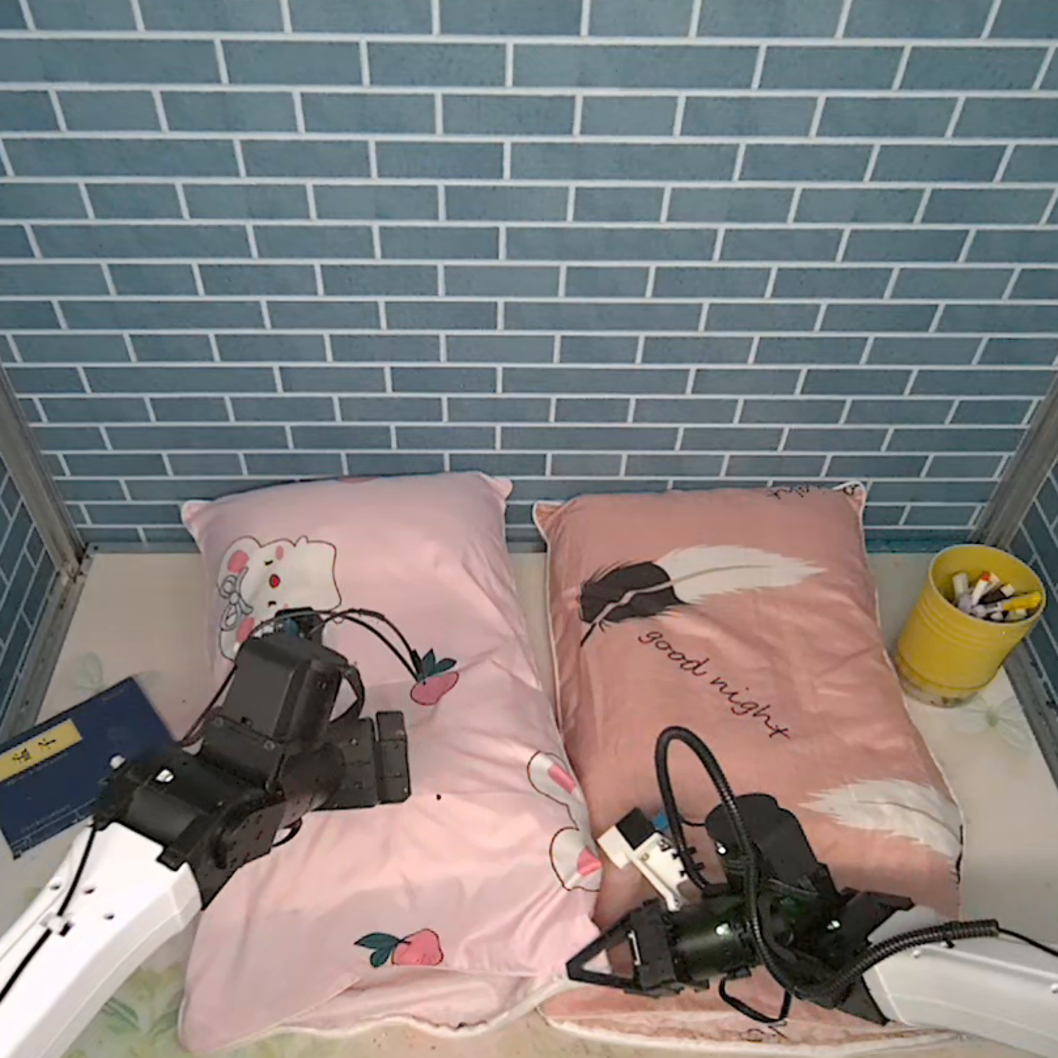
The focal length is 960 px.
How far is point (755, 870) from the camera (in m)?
0.685
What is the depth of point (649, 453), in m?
1.166
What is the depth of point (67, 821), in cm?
98.1
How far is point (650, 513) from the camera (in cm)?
118.9
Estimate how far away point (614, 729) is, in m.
0.972
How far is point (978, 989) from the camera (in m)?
0.554
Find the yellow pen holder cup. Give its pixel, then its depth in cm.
(969, 612), 99.4 cm
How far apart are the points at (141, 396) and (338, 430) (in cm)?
22.3
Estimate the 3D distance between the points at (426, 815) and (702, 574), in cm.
44.9
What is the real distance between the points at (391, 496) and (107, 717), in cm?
40.7
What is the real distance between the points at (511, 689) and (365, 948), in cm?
29.8
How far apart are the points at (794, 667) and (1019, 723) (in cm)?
28.1
